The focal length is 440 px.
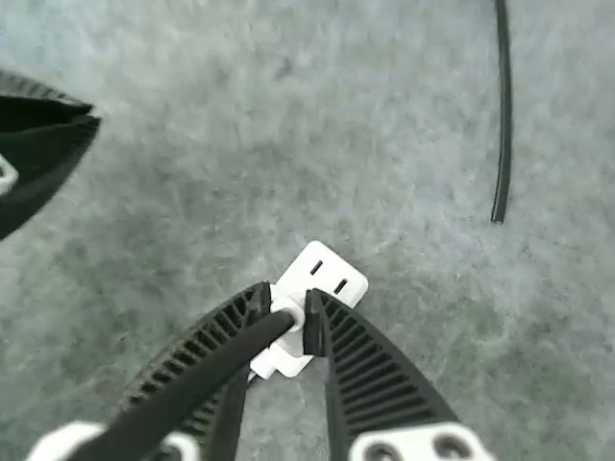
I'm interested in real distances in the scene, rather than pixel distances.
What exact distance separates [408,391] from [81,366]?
15.1 centimetres

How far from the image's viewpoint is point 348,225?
20.0 cm

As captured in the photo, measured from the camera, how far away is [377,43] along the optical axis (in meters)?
0.225

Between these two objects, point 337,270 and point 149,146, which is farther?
point 149,146

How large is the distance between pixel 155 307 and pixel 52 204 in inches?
2.76

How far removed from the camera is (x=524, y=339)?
0.187m

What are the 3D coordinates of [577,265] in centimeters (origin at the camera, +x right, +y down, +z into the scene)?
(12.3, 1.8, 19.6)

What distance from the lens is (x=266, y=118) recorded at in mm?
213

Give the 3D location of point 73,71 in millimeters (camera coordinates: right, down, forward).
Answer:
(-115, -77, 220)

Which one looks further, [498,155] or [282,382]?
[498,155]

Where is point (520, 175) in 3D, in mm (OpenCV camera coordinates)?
(103, -24, 208)

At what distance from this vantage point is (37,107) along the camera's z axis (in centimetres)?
14.5

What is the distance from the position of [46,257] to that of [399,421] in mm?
176

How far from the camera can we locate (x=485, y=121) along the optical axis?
0.215 metres

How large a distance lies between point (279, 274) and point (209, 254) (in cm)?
3.3

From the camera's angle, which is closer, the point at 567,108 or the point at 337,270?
the point at 337,270

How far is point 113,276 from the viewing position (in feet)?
0.635

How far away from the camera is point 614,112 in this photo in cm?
21.7

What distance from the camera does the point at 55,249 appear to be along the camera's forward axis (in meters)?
0.197

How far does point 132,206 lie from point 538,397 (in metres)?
0.195
